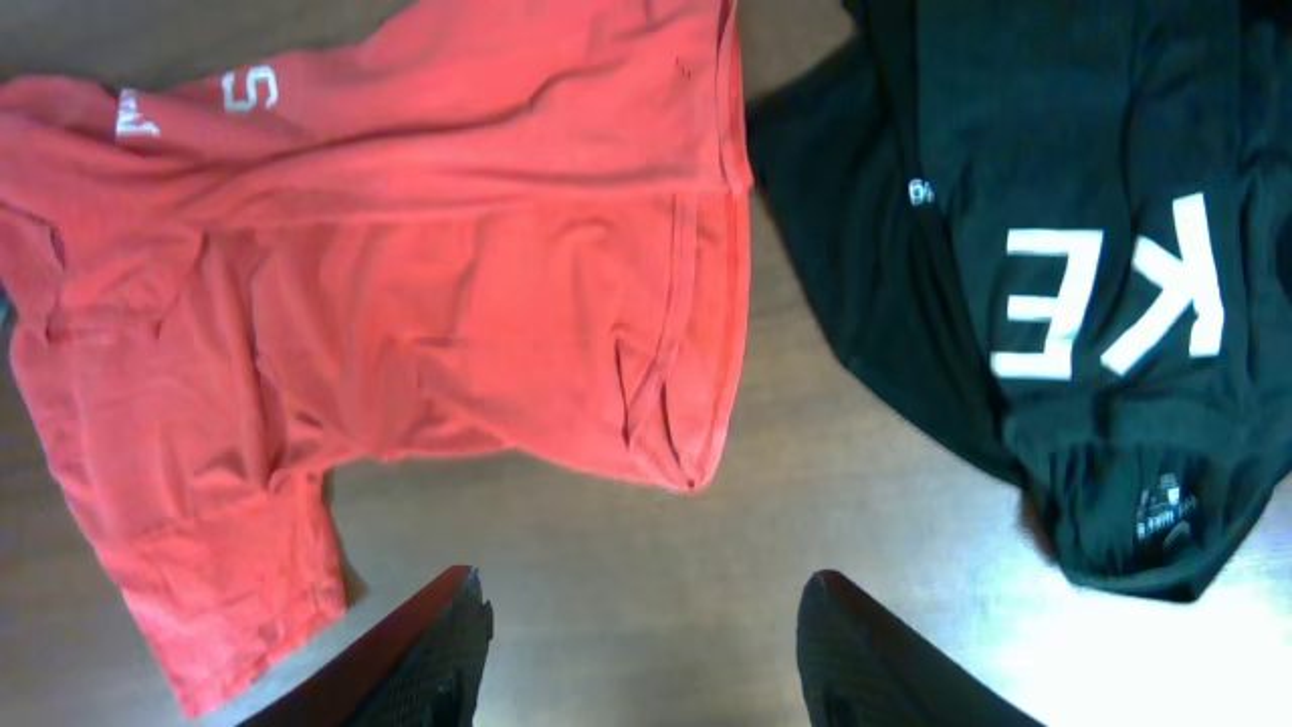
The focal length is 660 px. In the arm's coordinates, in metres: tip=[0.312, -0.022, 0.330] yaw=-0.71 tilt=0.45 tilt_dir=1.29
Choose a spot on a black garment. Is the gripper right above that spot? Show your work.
Black garment: at (1024, 172)
Spot straight below the gripper: (746, 404)
Gap right in the picture ≈ 0.156 m
Gap up in the picture ≈ 0.137 m
Picture right, in the arm's axes = (cos(yaw), sin(yaw)) = (cos(-0.71), sin(-0.71)) = (0.758, -0.652)
Picture up, in the arm's axes = (-sin(yaw), cos(yaw)) = (0.652, 0.758)
Move = gap right · picture right + gap up · picture up = 0.156 · (0.758, -0.652) + 0.137 · (0.652, 0.758) = (0.208, 0.002) m
Goal = tip + move = (0.312, -0.022) + (0.208, 0.002) = (0.520, -0.020) m
Length of the move = √(0.208² + 0.002²) = 0.208 m
Lined up (within 0.02 m)? 0.208 ≥ 0.02, so no
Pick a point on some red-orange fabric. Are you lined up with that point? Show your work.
Red-orange fabric: at (378, 249)
Spot straight below the gripper: (746, 404)
Gap right in the picture ≈ -0.266 m
Gap up in the picture ≈ 0.107 m
Picture right, in the arm's axes = (cos(yaw), sin(yaw)) = (cos(-0.71), sin(-0.71)) = (0.758, -0.652)
Picture up, in the arm's axes = (-sin(yaw), cos(yaw)) = (0.652, 0.758)
Move = gap right · picture right + gap up · picture up = -0.266 · (0.758, -0.652) + 0.107 · (0.652, 0.758) = (-0.132, 0.255) m
Goal = tip + move = (0.312, -0.022) + (-0.132, 0.255) = (0.180, 0.233) m
Length of the move = √((-0.132)² + 0.255²) = 0.287 m
Lined up (within 0.02 m)? 0.287 ≥ 0.02, so no
